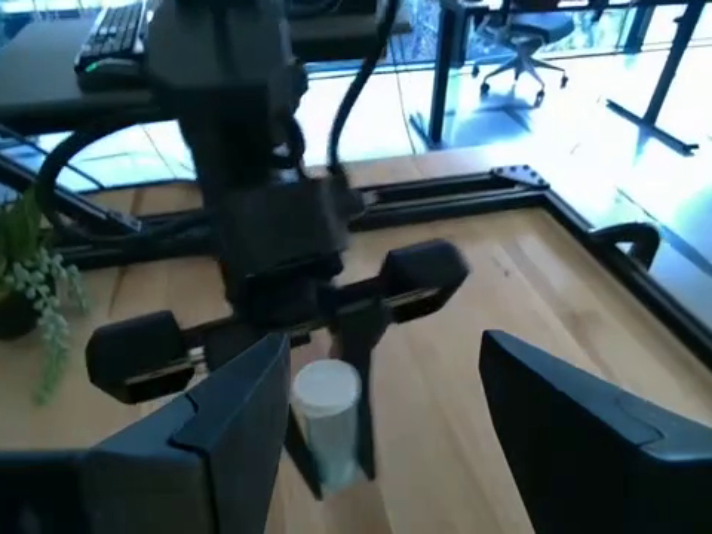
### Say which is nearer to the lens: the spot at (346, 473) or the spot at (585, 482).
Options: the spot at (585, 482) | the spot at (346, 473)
the spot at (585, 482)

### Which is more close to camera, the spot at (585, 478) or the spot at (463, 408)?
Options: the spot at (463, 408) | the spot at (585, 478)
the spot at (585, 478)

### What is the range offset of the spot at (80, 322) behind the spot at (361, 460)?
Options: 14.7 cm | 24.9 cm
24.9 cm

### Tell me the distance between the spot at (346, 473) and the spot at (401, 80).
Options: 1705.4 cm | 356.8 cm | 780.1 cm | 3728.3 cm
356.8 cm

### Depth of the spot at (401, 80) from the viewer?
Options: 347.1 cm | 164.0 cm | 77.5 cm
347.1 cm

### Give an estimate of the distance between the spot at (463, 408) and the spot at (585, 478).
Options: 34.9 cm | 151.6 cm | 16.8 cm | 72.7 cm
34.9 cm

